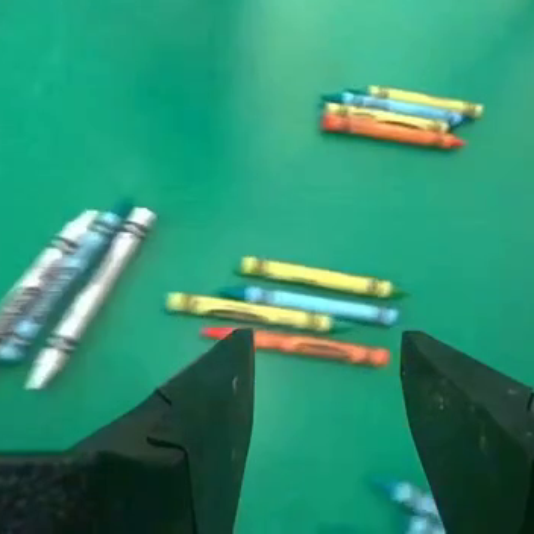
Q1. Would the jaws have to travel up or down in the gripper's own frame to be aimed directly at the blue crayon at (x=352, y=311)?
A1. Move the gripper down.

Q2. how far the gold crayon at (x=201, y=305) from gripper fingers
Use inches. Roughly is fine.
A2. About 5 inches from the gold crayon at (x=201, y=305).

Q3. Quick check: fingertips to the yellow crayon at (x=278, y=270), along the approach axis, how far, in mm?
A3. The yellow crayon at (x=278, y=270): 134 millimetres.

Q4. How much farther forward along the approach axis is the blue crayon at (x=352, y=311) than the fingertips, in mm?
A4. 130 millimetres or so.

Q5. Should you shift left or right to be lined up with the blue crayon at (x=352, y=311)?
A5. Hmm, right.

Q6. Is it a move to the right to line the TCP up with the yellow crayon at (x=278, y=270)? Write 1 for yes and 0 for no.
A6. 0

